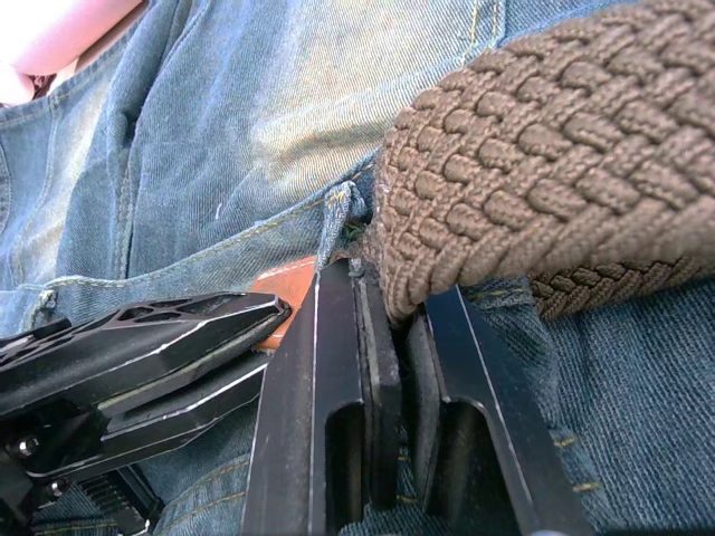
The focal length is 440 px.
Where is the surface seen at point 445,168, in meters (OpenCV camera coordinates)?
(0.014, -0.015, 0.068)

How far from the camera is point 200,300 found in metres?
0.12

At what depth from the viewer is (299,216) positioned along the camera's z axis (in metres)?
0.14

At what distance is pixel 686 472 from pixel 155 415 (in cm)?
11.5

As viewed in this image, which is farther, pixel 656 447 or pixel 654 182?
pixel 656 447

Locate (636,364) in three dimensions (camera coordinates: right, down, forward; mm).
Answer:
(58, 21, 89)

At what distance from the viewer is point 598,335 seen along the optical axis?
0.09 m

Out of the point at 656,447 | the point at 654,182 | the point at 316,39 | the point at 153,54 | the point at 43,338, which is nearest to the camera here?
the point at 654,182

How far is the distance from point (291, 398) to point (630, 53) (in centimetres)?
6.8

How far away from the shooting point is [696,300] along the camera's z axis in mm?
88

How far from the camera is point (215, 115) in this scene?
0.697 ft

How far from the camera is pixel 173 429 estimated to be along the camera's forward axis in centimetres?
11.0

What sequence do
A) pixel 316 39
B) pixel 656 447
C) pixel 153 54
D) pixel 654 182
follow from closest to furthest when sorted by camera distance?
1. pixel 654 182
2. pixel 656 447
3. pixel 316 39
4. pixel 153 54

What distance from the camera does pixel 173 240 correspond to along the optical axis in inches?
7.51

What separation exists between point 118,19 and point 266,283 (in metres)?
0.41

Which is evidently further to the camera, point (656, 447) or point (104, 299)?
point (104, 299)

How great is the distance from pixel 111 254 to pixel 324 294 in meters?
0.19

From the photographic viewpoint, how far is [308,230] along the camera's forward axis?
13.9 cm

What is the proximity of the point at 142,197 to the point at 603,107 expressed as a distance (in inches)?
7.95

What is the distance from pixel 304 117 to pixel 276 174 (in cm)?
2.5

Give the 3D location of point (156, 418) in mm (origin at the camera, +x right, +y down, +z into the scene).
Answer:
(-50, 39, 110)

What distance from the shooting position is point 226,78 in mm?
219
